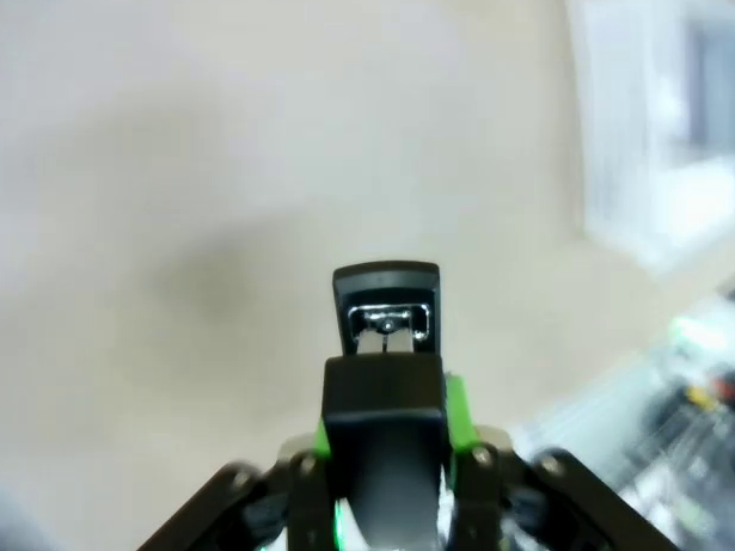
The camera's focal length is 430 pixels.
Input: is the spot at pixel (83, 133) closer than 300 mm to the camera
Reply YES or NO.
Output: YES.
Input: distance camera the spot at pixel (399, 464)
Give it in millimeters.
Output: Around 106 mm.
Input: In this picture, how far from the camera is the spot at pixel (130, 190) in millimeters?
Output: 195 mm or so.
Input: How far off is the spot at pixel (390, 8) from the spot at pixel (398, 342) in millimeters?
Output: Estimated: 190 mm.
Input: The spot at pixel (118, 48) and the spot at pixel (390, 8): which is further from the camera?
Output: The spot at pixel (390, 8) is further.
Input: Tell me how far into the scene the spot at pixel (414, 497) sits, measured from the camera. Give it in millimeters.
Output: Roughly 115 mm from the viewpoint.
